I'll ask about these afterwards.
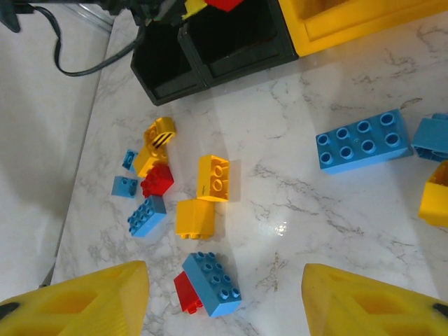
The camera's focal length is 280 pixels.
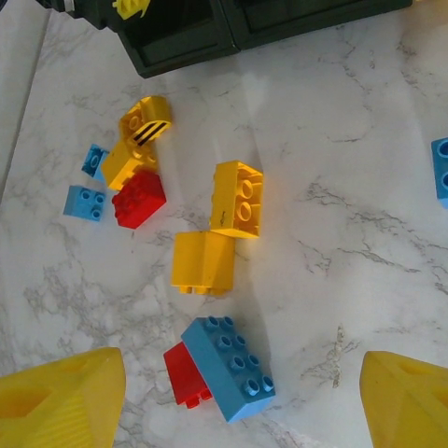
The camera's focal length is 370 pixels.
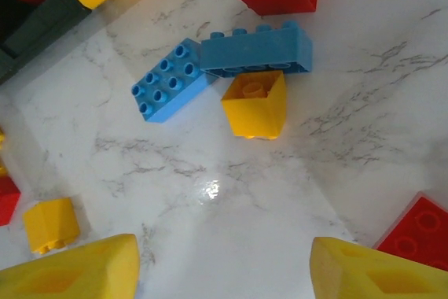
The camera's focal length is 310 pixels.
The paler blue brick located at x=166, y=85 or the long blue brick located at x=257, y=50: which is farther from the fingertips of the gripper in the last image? The paler blue brick
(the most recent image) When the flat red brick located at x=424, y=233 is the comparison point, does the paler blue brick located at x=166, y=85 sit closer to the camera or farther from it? Farther
